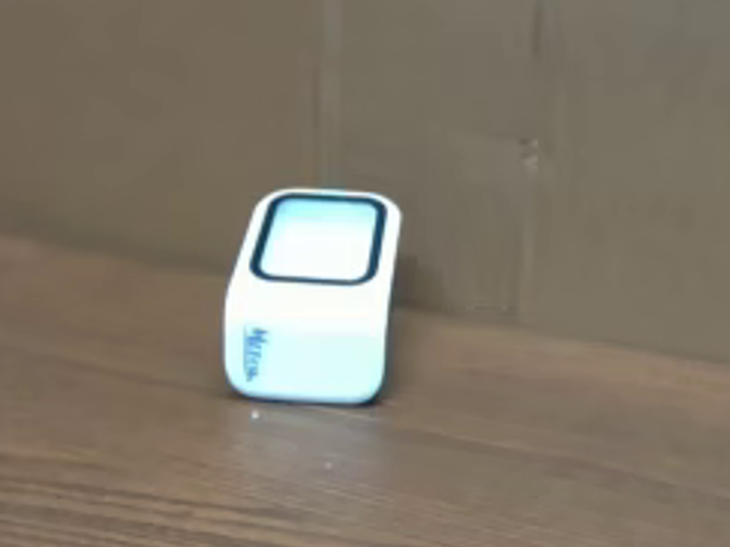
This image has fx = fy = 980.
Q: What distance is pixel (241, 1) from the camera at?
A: Its depth is about 26.3 in.
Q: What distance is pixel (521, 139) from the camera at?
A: Its depth is about 24.2 in.
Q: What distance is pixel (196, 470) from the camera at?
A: Its depth is about 18.8 in.
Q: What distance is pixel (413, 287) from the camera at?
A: Its depth is about 26.8 in.
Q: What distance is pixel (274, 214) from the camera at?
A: Its depth is about 23.3 in.
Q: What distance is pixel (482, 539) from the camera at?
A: Its depth is about 16.8 in.
